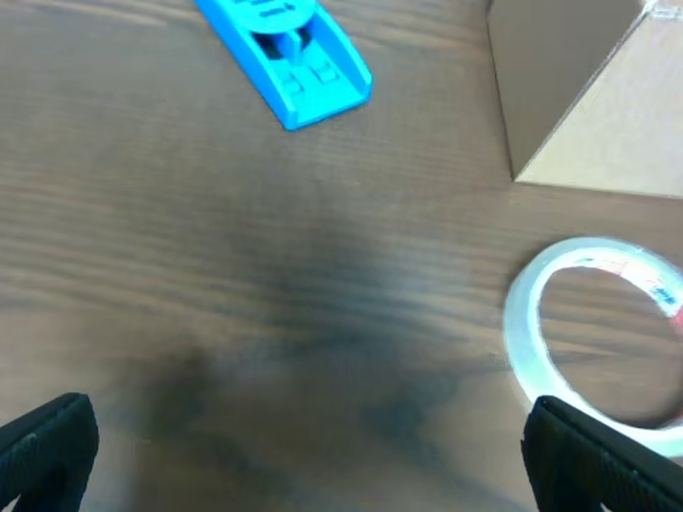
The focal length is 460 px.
Prompt: how far away is point (507, 263) from the camera in this shot
I need it in millimetres. Number only.
Response: 222

Prompt: How much distance separates the camera from point (362, 263) (millimetres)? Number only.
Response: 211

Prompt: Work out how far point (532, 361) is from the camera's viewpoint. I need it in millimetres. Number only.
Response: 190

Prompt: Which of the two, point (295, 489) or point (91, 108), is further from the camera?
Response: point (91, 108)

Prompt: At what distance from the camera does point (134, 70) appear (millimetres)? Number only.
Response: 246

Prompt: I want to know how far point (643, 289) is from the camera. I need it in millimetres. Number only.
Response: 224

